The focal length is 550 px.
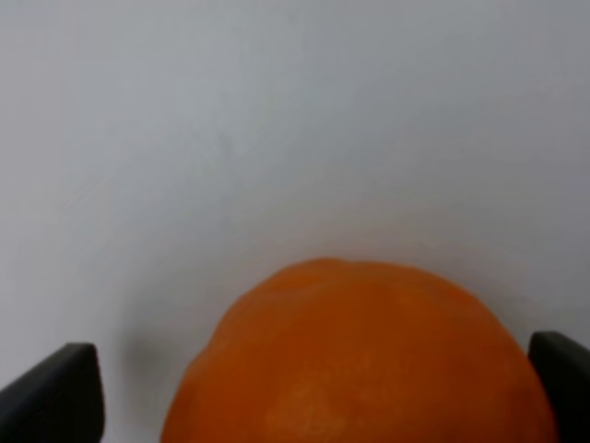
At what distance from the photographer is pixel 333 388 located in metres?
0.083

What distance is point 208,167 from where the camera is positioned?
0.131m

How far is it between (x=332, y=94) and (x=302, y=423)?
0.073m

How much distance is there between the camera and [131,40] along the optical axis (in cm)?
12.4

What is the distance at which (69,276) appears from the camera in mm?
140

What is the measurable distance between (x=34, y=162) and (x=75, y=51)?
2.8 cm

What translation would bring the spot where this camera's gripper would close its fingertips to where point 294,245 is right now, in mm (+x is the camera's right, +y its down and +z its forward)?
(-4, -26, 16)

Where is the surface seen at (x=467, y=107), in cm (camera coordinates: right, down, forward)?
(3.9, -2.6, 12.4)

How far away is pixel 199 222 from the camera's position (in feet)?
0.444

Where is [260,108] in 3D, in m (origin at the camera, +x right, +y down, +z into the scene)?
(-0.008, -0.027, 0.126)

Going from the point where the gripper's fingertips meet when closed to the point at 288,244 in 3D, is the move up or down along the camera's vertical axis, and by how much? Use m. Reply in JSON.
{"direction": "up", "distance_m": 0.026}

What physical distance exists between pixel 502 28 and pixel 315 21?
0.040 metres

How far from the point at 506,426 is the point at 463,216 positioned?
0.183ft

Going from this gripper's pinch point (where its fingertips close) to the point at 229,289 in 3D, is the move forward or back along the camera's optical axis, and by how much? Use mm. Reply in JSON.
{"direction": "forward", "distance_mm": 20}

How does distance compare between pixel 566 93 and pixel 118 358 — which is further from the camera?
pixel 118 358

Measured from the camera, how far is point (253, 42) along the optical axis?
0.122 m

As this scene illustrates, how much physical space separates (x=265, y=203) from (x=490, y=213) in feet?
0.172

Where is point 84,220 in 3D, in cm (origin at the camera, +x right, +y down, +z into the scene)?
(-5.1, -0.1, 13.6)

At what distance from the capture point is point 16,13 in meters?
0.124

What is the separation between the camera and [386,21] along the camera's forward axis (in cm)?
11.9

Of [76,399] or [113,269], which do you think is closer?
[76,399]

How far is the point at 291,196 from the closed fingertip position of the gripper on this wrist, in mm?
40

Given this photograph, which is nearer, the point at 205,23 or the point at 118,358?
the point at 205,23

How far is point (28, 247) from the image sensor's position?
138 millimetres

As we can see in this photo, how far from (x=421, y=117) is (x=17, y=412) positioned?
97mm
